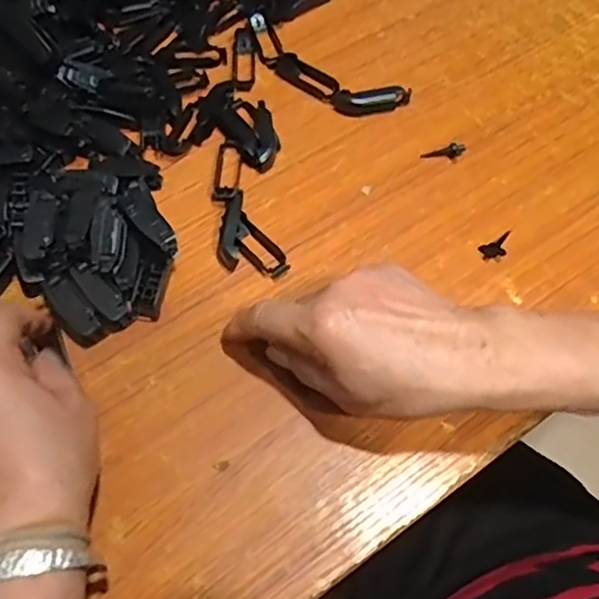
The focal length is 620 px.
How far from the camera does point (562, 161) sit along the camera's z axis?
45.6 centimetres

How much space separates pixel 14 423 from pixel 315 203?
24.1 cm

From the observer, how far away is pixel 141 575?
331mm

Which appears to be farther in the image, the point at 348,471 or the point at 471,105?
the point at 471,105

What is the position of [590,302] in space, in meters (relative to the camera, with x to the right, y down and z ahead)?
(0.188, 0.002, 0.402)

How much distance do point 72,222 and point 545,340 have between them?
0.925 ft

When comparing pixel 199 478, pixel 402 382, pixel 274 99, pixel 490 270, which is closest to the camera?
pixel 402 382

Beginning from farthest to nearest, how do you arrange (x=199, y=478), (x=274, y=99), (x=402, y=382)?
(x=274, y=99)
(x=199, y=478)
(x=402, y=382)

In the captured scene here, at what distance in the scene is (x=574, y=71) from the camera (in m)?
0.487

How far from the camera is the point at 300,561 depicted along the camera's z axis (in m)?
0.335

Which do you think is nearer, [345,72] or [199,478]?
[199,478]

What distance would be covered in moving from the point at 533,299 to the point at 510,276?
0.069 feet

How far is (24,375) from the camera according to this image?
29.8 centimetres

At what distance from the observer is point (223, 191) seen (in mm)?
430

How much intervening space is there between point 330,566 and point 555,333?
0.170 m

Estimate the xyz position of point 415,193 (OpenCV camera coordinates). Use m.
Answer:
(0.082, -0.075, 0.438)

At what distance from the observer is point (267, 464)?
357 millimetres

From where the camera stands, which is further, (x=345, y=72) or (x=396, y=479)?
(x=345, y=72)

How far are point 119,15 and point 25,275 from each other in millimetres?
236

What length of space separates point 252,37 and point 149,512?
361 millimetres

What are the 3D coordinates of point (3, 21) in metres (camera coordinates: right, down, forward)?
(-0.206, -0.194, 0.433)

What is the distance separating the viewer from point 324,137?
46.1 cm

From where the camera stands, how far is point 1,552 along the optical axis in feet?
0.844
